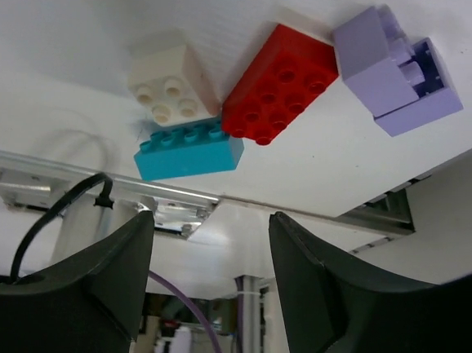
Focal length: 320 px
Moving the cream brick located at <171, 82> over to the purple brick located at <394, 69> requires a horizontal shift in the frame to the right.
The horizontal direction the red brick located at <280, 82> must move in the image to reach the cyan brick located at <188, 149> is left.
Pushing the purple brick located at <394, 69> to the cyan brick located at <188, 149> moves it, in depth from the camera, farther
